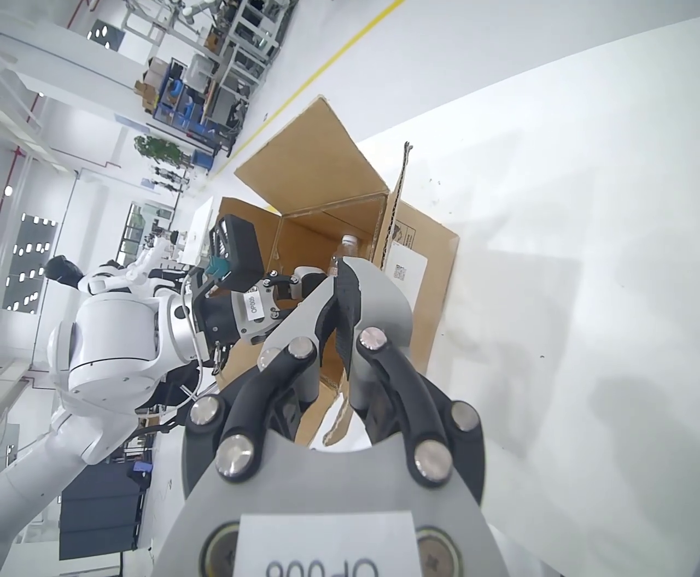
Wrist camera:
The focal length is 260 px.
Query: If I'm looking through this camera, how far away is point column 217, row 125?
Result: 5.05m
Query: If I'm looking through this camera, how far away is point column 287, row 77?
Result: 3.31m
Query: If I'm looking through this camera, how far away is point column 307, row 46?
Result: 2.98m
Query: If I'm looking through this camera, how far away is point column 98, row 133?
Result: 5.98m
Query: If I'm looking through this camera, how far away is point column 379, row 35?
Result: 1.82m
